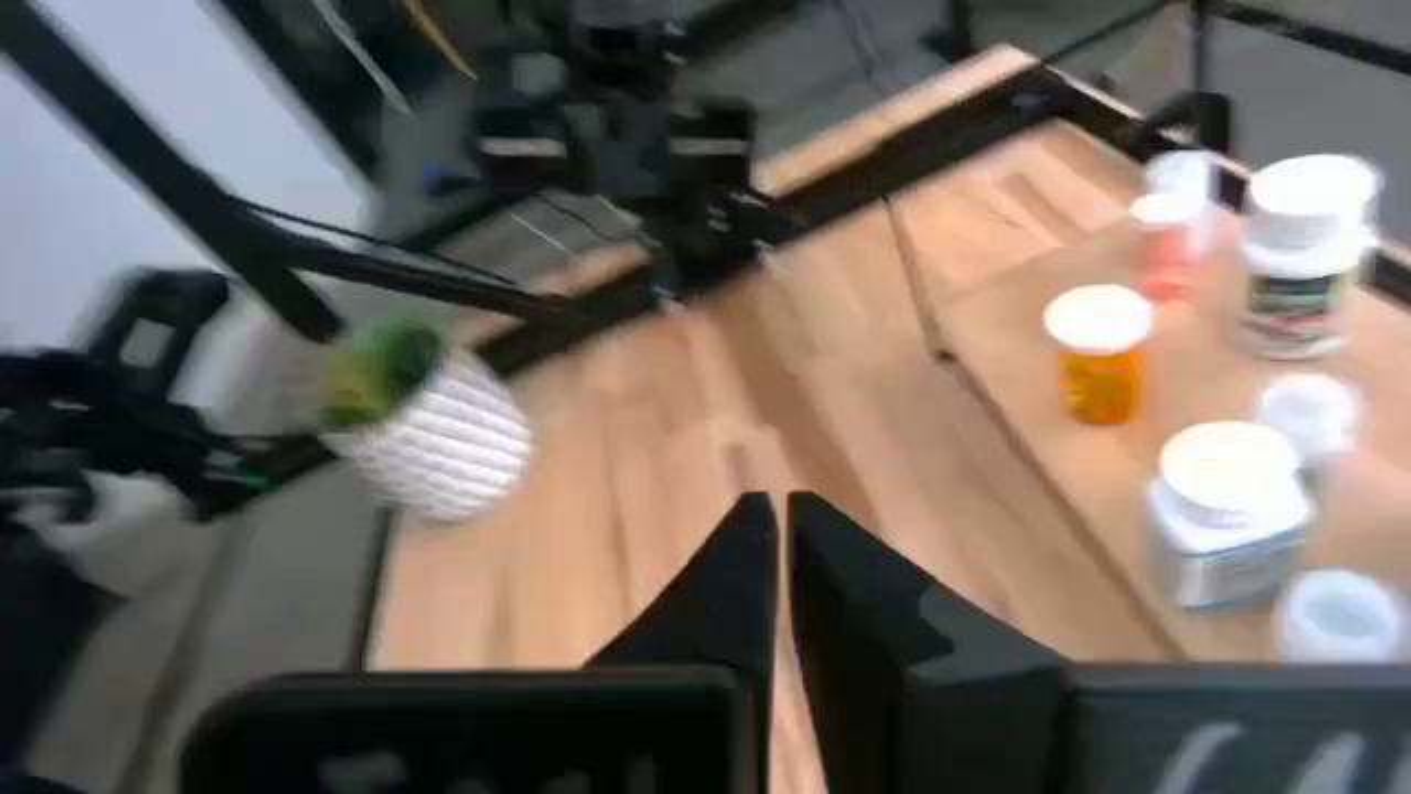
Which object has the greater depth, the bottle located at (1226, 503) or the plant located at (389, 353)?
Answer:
Measured from the camera, the farther of the bottle located at (1226, 503) and the plant located at (389, 353) is the plant.
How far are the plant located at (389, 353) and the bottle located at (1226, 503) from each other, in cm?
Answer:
distance from the plant located at (389, 353) to the bottle located at (1226, 503) is roughly 52.8 centimeters
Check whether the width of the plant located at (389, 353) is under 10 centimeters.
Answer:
yes
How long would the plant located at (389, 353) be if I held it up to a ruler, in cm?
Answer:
The maximum extent of the plant located at (389, 353) is roughly 11.1 centimeters.
